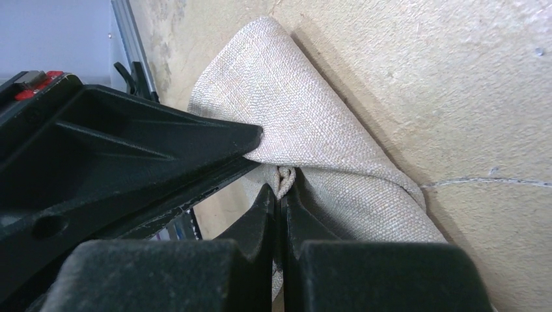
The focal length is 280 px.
Is the spot at pixel (305, 13) more distant from the camera than 10in? (yes/no)

no

Is the spot at pixel (180, 171) more distant from the camera than 8in? (yes/no)

no

Is the spot at pixel (55, 91) more distant from the camera than 10in? (yes/no)

no

